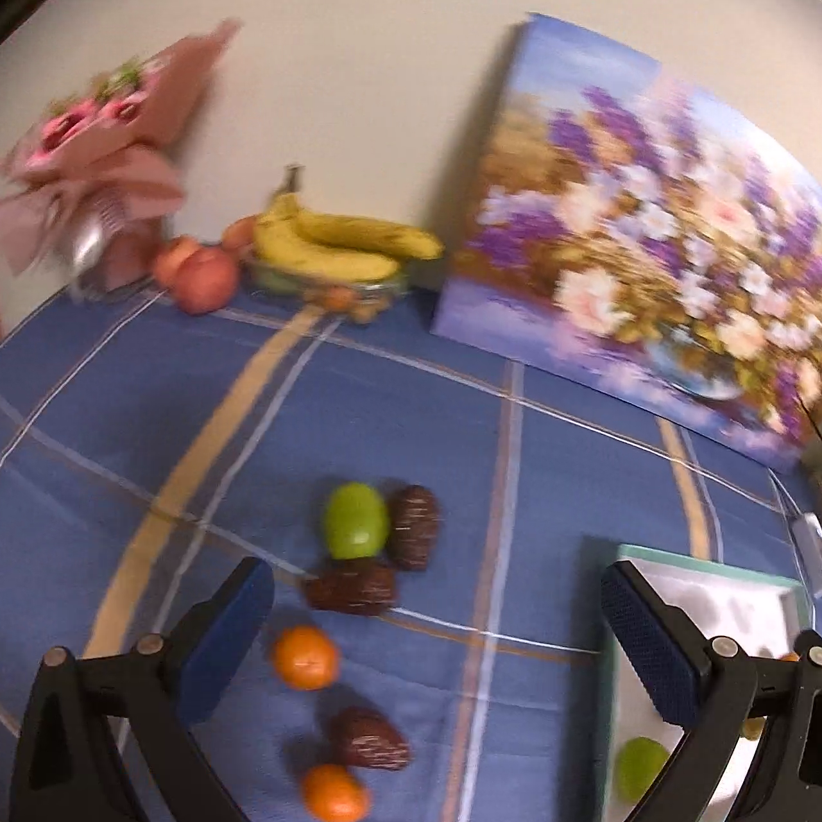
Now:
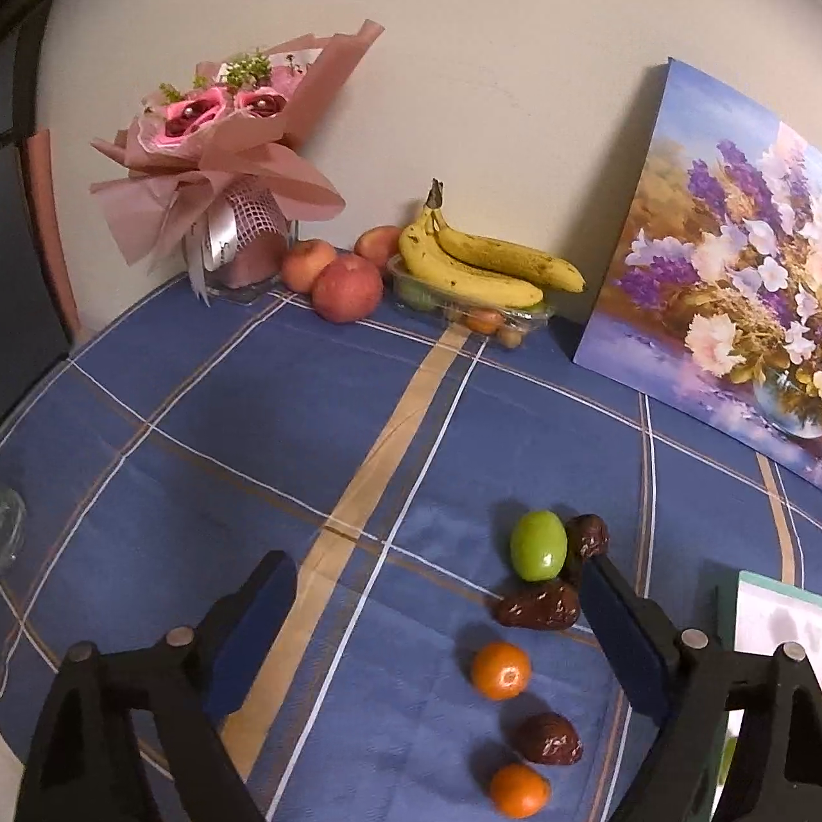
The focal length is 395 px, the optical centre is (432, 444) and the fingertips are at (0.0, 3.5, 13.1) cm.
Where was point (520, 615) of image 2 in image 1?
[327, 596]
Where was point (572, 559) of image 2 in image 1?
[395, 536]
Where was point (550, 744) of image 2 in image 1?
[353, 744]
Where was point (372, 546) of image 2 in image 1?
[188, 527]
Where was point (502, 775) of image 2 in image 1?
[312, 775]
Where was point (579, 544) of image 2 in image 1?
[400, 519]
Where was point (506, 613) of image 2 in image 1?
[314, 595]
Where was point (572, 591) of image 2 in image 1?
[396, 571]
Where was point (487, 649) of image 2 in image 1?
[284, 632]
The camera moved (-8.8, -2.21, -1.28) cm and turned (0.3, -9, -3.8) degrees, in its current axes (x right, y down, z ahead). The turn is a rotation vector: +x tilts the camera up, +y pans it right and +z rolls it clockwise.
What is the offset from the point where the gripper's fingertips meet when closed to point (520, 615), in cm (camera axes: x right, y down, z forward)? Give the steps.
Match in image 1: (327, 596)
Lens distortion: too large to triangulate
Estimated depth ≈ 22.9 cm
Right of the camera ≈ 5.5 cm
Down from the camera ≈ 10.8 cm
Offset = (right, down, depth) − fingertips = (5.5, 10.8, 22.9) − (0.0, 3.5, 13.1) = (5.5, 7.3, 9.8) cm
Is that point where the fingertips would close? no
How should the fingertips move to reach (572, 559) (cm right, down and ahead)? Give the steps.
Match in image 1: (395, 536)
Lens distortion: too large to triangulate
Estimated depth ≈ 25.6 cm
Right of the camera ≈ 9.8 cm
Down from the camera ≈ 8.1 cm
Offset = (right, down, depth) − fingertips = (9.8, 8.1, 25.6) − (0.0, 3.5, 13.1) = (9.8, 4.6, 12.5) cm
Is that point where the fingertips would close? no
